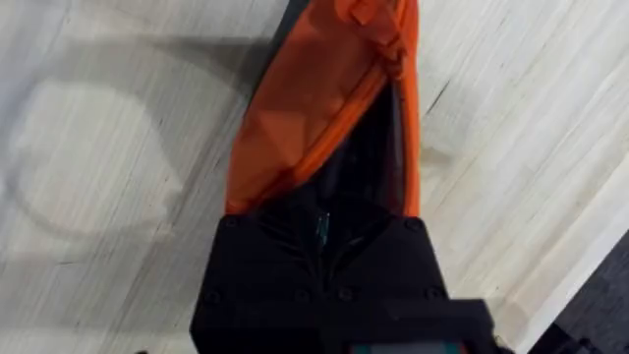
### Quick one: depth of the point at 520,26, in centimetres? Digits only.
27

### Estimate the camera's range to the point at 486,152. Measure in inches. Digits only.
12

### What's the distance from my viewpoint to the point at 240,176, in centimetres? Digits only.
20

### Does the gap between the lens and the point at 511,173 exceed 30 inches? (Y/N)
N

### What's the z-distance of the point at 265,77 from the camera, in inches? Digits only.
8

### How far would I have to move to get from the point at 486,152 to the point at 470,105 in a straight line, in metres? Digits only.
0.05

